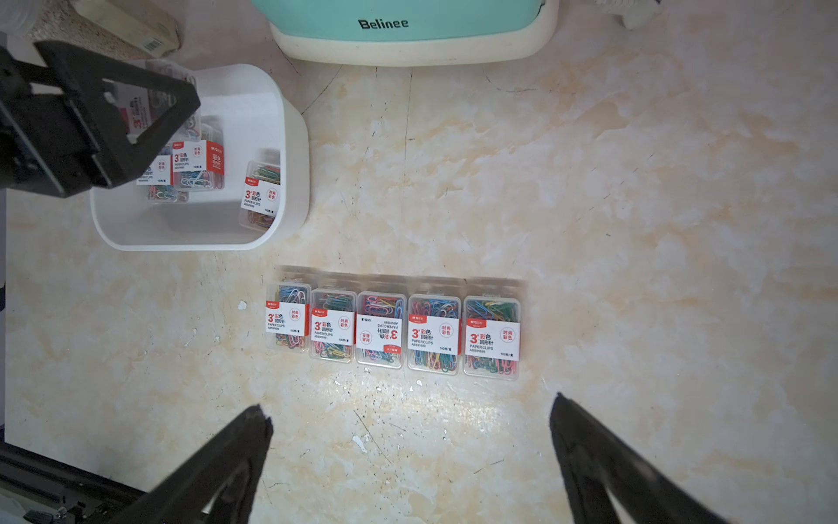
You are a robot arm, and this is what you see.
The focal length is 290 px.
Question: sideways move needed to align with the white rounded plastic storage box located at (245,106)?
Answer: Left by 19 centimeters

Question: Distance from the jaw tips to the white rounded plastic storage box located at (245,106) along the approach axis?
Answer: 31 centimeters

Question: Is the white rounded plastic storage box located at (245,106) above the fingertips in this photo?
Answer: Yes

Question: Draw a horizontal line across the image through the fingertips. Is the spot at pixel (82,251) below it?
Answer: No

